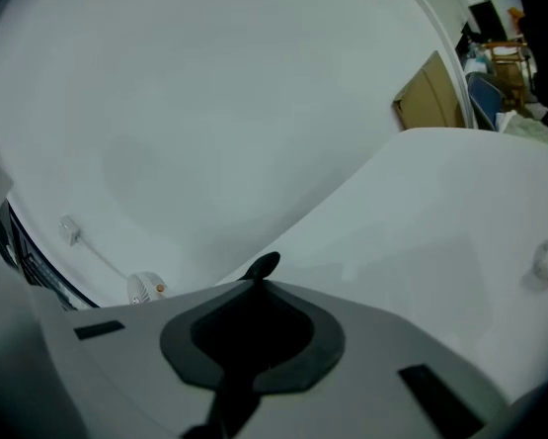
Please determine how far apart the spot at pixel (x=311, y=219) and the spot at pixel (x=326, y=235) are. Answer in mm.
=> roughly 43 mm
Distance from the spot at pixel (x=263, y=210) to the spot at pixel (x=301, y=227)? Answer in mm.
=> roughly 168 mm
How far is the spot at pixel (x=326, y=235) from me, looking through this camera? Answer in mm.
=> roughly 215 mm
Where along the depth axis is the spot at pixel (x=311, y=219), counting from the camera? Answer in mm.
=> roughly 249 mm
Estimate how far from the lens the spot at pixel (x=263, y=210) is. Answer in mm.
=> roughly 399 mm
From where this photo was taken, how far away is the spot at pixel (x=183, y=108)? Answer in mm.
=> roughly 248 mm
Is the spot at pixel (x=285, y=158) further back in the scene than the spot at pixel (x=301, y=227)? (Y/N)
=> Y
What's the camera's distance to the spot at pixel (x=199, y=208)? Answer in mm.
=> roughly 356 mm
